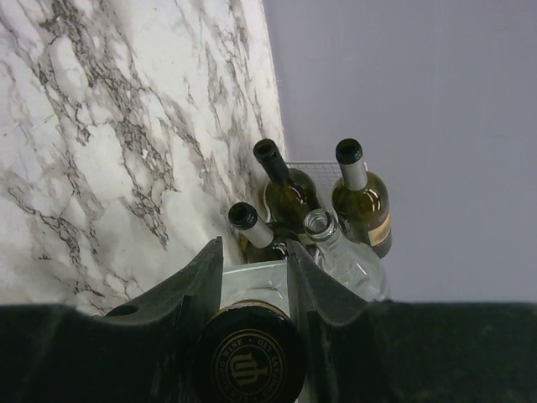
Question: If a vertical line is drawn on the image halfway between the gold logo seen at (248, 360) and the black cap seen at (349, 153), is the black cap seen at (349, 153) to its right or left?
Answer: Right

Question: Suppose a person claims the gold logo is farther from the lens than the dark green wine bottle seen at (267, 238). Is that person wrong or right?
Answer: Wrong

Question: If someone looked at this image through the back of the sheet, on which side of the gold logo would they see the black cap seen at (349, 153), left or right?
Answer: Left

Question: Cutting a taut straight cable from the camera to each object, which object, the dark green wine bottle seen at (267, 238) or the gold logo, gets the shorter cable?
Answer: The gold logo

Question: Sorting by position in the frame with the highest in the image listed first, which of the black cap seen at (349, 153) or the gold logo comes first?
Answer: The black cap

